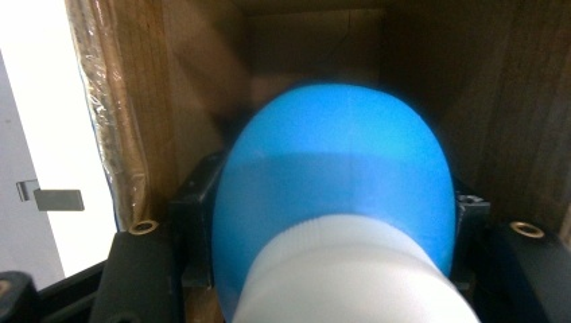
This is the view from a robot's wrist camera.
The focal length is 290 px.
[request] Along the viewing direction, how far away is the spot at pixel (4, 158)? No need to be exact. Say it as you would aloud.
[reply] eleven inches
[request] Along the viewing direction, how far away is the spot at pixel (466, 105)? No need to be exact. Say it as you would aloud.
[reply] four inches
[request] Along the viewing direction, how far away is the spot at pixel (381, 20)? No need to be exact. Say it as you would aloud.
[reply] eight inches
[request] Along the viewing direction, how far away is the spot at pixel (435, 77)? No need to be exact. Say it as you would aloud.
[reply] four inches
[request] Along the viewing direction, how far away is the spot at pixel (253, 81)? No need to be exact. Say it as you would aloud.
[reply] nine inches
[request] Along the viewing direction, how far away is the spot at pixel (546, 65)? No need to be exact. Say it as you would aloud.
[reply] three inches
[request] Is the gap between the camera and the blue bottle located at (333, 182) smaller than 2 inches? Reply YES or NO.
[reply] NO
